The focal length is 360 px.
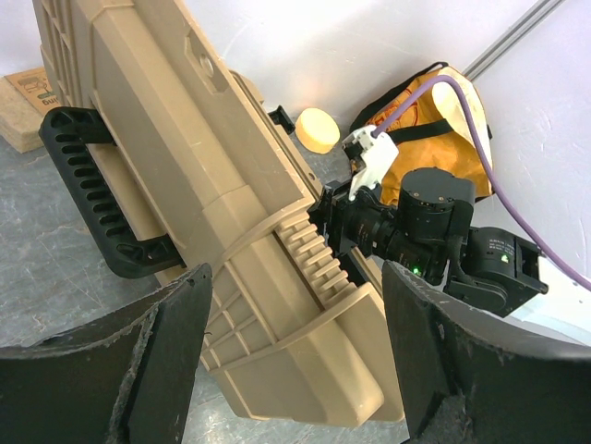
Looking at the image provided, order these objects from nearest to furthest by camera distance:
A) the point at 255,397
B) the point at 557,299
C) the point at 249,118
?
the point at 249,118 → the point at 255,397 → the point at 557,299

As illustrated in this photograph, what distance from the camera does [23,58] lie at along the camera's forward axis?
57.7 cm

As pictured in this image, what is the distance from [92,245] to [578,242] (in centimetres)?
92.7

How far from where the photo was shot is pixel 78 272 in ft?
1.64

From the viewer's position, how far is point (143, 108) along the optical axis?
0.21 m

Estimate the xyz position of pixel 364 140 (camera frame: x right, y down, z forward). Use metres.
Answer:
(0.067, -0.088, 0.383)

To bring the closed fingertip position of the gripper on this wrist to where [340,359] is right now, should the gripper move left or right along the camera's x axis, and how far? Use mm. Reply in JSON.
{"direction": "right", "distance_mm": 22}

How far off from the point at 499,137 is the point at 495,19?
266mm

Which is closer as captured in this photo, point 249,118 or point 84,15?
point 249,118

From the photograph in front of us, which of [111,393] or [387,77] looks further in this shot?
[387,77]

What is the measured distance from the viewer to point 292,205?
0.18m

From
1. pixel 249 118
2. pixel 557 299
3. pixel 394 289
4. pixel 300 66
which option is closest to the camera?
pixel 394 289

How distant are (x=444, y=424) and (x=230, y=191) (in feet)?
0.50

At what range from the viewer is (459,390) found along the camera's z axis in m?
0.08

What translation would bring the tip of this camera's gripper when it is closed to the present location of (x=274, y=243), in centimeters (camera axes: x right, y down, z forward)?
(-1.2, -0.9, 4.6)

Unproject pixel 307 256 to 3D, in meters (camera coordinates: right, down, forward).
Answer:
(0.004, 0.018, 0.192)

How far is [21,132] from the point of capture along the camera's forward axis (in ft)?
1.64

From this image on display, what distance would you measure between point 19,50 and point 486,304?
743 mm

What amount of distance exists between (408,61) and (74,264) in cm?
80.3

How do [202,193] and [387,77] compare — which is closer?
[202,193]

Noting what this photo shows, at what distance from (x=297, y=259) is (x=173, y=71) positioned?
138mm

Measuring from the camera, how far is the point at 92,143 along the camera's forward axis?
288 millimetres

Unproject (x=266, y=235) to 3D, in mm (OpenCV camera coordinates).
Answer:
(-19, 7, 196)

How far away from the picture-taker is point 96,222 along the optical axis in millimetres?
235

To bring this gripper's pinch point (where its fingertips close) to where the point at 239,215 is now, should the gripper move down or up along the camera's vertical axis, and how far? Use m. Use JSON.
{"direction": "up", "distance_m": 0.024}

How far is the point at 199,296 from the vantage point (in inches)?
5.05

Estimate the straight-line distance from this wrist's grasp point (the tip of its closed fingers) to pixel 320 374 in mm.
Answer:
70
